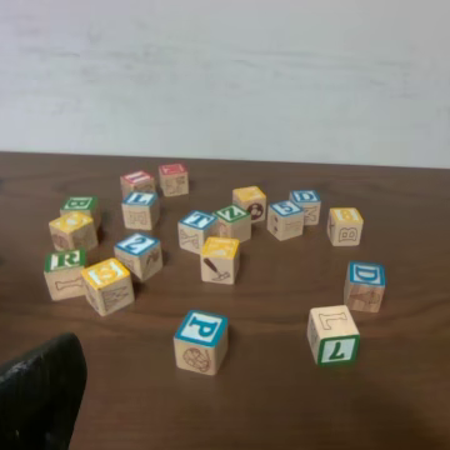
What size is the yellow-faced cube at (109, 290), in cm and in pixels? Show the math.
Real span ≈ 4.1 cm
Edges: (98, 263), (118, 309)
Span in pixels = √((118 - 98)² + (309 - 263)²) = 50 px
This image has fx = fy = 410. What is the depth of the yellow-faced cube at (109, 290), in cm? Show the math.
Distance from the camera = focal length × real span / span in pixels = 410 × 4.1 / 50 = 33.6 cm
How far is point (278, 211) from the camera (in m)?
0.427
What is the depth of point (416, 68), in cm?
57.1
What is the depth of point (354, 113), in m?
0.599
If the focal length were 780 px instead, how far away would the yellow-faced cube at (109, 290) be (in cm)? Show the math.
Distance from the camera = focal length × real span / span in pixels = 780 × 4.1 / 50 = 64.0 cm
